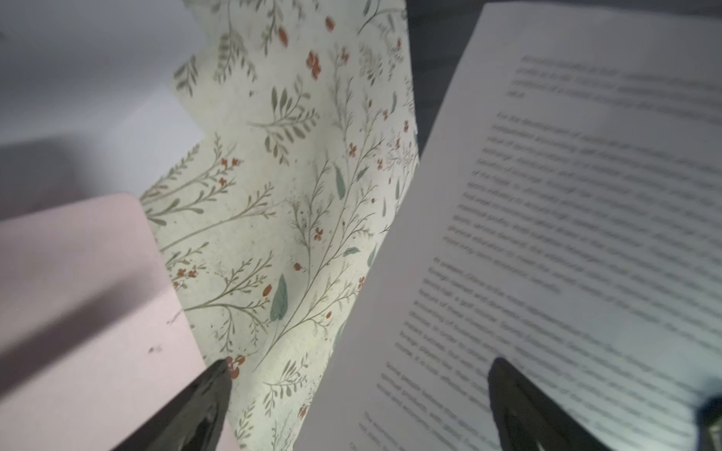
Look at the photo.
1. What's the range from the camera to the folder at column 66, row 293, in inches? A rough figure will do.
It's about 4 in away.
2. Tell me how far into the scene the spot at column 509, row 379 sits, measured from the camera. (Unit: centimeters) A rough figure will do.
Depth: 8 cm.
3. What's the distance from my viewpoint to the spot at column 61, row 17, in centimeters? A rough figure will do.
The depth is 9 cm.
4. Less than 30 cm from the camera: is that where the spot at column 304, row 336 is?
Yep
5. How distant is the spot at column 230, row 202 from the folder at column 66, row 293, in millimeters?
~74 mm
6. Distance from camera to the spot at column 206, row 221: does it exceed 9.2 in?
Nope
